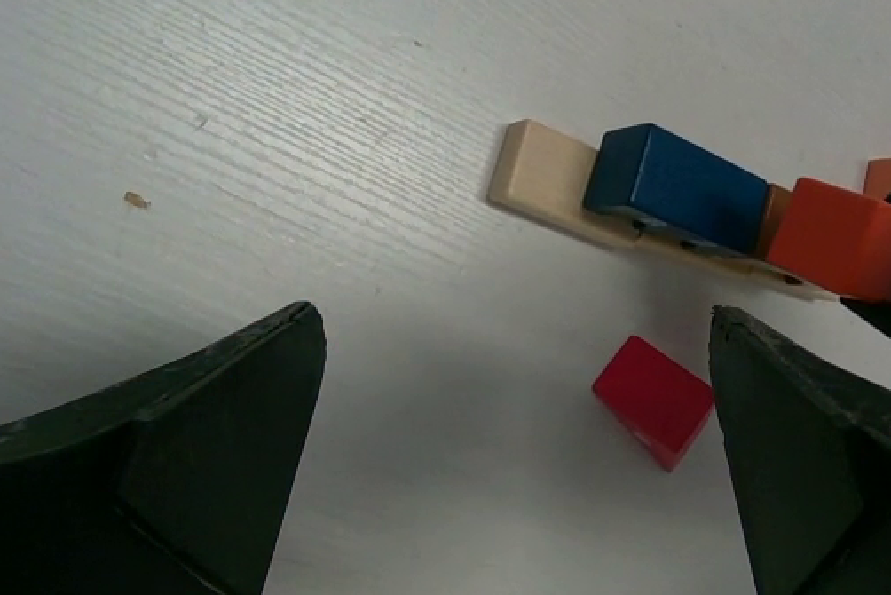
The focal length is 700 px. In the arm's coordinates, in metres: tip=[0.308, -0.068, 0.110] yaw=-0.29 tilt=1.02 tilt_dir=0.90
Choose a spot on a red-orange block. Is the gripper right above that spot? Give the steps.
Red-orange block: pixel (842, 240)
Spot straight below the gripper: (372, 299)
Error right in the image ≈ 0.111 m
Error up in the image ≈ 0.020 m
Image right, in the arm's axes = (cos(yaw), sin(yaw)) = (cos(-0.29), sin(-0.29)) = (0.958, -0.286)
Image up, in the arm's axes = (-sin(yaw), cos(yaw)) = (0.286, 0.958)
Move = error right × image right + error up × image up = 0.111 × (0.958, -0.286) + 0.020 × (0.286, 0.958) = (0.112, -0.013) m
New position = tip + move = (0.308, -0.068) + (0.112, -0.013) = (0.420, -0.081) m
Length of the move = √(0.112² + (-0.013)²) = 0.113 m
Lined up (within 0.02 m)? 0.113 ≥ 0.02, so no
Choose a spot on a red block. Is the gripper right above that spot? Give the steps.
Red block: pixel (655, 396)
Spot straight below the gripper: (372, 299)
Error right in the image ≈ 0.108 m
Error up in the image ≈ -0.040 m
Image right, in the arm's axes = (cos(yaw), sin(yaw)) = (cos(-0.29), sin(-0.29)) = (0.958, -0.286)
Image up, in the arm's axes = (-sin(yaw), cos(yaw)) = (0.286, 0.958)
Move = error right × image right + error up × image up = 0.108 × (0.958, -0.286) + (-0.040) × (0.286, 0.958) = (0.092, -0.069) m
New position = tip + move = (0.308, -0.068) + (0.092, -0.069) = (0.400, -0.137) m
Length of the move = √(0.092² + (-0.069)²) = 0.115 m
Lined up (within 0.02 m)? 0.115 ≥ 0.02, so no
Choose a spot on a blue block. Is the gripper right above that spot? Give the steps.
Blue block: pixel (655, 182)
Spot straight below the gripper: (372, 299)
Error right in the image ≈ 0.082 m
Error up in the image ≈ 0.040 m
Image right, in the arm's axes = (cos(yaw), sin(yaw)) = (cos(-0.29), sin(-0.29)) = (0.958, -0.286)
Image up, in the arm's axes = (-sin(yaw), cos(yaw)) = (0.286, 0.958)
Move = error right × image right + error up × image up = 0.082 × (0.958, -0.286) + 0.040 × (0.286, 0.958) = (0.090, 0.015) m
New position = tip + move = (0.308, -0.068) + (0.090, 0.015) = (0.398, -0.053) m
Length of the move = √(0.090² + 0.015²) = 0.091 m
Lined up (within 0.02 m)? 0.091 ≥ 0.02, so no
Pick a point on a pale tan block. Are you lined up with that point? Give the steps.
Pale tan block: pixel (542, 173)
Spot straight below the gripper: (372, 299)
Error right in the image ≈ 0.056 m
Error up in the image ≈ 0.045 m
Image right, in the arm's axes = (cos(yaw), sin(yaw)) = (cos(-0.29), sin(-0.29)) = (0.958, -0.286)
Image up, in the arm's axes = (-sin(yaw), cos(yaw)) = (0.286, 0.958)
Move = error right × image right + error up × image up = 0.056 × (0.958, -0.286) + 0.045 × (0.286, 0.958) = (0.067, 0.027) m
New position = tip + move = (0.308, -0.068) + (0.067, 0.027) = (0.375, -0.041) m
Length of the move = √(0.067² + 0.027²) = 0.072 m
Lined up (within 0.02 m)? 0.072 ≥ 0.02, so no
